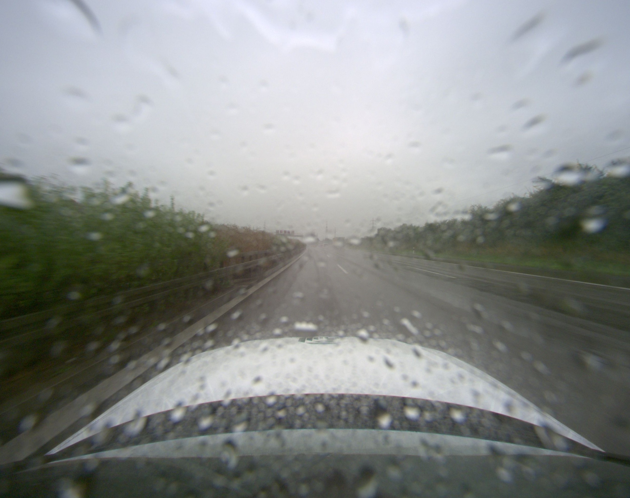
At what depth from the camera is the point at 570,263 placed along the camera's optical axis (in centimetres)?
1528

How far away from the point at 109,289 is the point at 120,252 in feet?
1.70

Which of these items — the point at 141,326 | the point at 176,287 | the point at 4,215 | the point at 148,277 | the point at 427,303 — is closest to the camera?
the point at 4,215

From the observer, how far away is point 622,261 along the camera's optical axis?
45.8ft

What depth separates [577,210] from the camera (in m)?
18.1

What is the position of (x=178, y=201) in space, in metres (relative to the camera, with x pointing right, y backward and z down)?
(-3.20, -5.79, -1.12)

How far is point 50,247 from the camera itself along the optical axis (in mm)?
2801

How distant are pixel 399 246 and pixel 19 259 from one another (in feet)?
172

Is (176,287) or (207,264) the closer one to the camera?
(176,287)

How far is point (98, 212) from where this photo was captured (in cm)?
366

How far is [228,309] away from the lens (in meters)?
5.95

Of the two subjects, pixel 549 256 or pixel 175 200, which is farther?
pixel 549 256

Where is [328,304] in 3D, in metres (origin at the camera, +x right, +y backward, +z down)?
(0.33, -6.29, 1.38)

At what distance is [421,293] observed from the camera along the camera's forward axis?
7596 mm

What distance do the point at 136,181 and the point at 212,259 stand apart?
3.45 m

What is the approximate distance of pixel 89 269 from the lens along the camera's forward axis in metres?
3.25

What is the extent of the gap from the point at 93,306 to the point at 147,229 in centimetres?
154

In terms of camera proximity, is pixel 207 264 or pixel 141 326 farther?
pixel 207 264

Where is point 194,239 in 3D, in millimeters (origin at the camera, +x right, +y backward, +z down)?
(-2934, -6050, -227)

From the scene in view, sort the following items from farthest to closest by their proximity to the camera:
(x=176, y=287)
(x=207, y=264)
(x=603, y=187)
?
(x=603, y=187) → (x=207, y=264) → (x=176, y=287)

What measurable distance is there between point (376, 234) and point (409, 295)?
71.2 meters

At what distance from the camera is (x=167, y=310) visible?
5.02m

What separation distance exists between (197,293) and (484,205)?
34.0m
